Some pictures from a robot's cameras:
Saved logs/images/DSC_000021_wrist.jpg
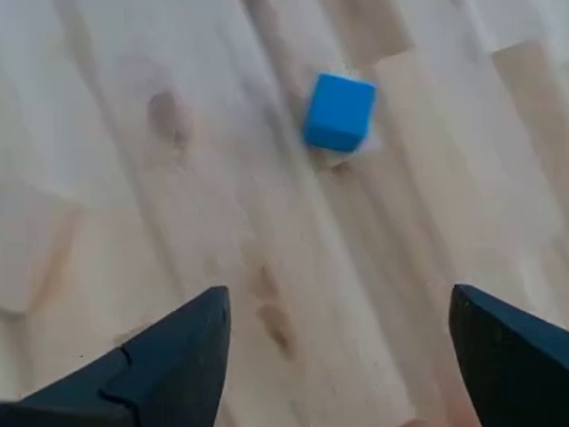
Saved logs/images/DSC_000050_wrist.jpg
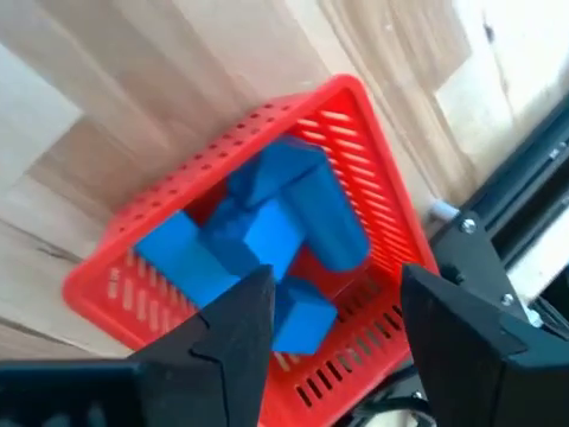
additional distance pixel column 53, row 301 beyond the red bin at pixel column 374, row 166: 2.3 centimetres
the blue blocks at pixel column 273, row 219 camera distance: 16.3 centimetres
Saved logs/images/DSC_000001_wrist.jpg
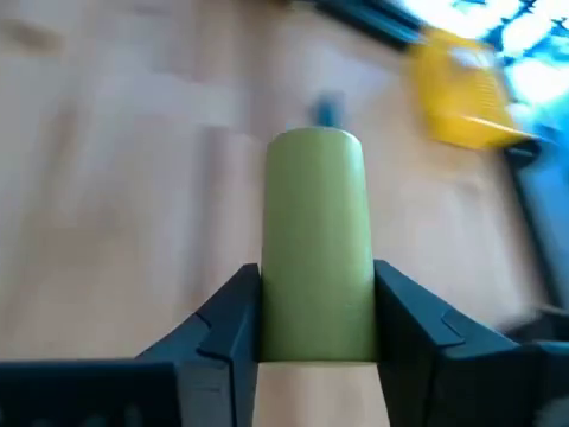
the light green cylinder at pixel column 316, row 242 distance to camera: 9.4 centimetres
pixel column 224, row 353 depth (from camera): 6.1 centimetres
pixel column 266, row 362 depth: 8.9 centimetres
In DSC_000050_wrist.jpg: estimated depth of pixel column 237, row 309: 7.8 centimetres
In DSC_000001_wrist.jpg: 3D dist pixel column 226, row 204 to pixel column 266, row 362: 21.9 centimetres
